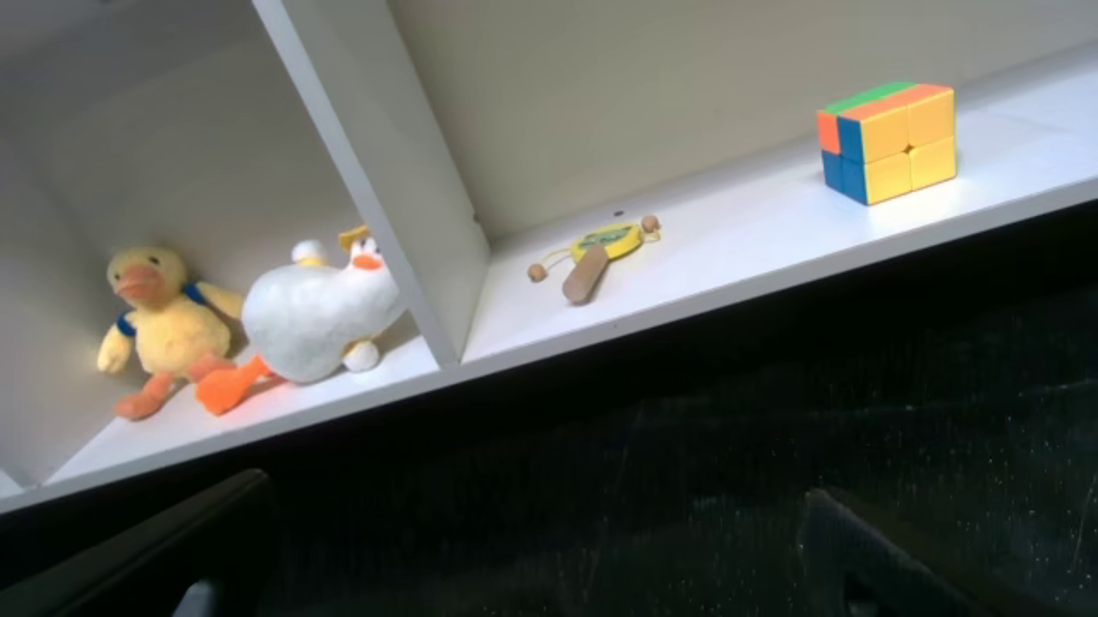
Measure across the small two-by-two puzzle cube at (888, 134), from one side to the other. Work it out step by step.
Physical size ≈ 6.3 cm
Edges: (874, 90), (907, 191)
Size in pixels = √((907 − 874)² + (191 − 90)²) = 106 px
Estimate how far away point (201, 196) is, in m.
0.440
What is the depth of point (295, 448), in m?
0.478
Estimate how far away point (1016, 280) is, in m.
0.353
